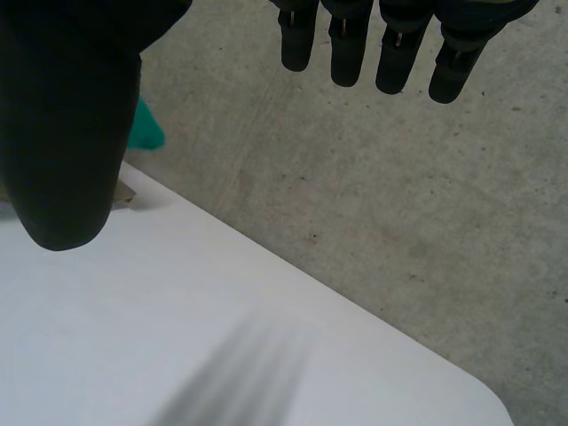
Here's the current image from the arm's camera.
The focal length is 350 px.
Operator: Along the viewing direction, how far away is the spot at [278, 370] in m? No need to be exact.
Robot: 0.42 metres.
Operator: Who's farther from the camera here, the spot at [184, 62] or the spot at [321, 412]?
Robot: The spot at [184, 62].
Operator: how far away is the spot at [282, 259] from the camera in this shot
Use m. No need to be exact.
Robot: 0.73 metres.
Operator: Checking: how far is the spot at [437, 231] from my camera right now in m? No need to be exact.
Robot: 0.64 metres.
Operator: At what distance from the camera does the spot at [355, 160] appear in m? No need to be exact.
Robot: 0.66 metres.
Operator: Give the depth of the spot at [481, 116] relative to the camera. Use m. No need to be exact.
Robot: 0.59 metres.
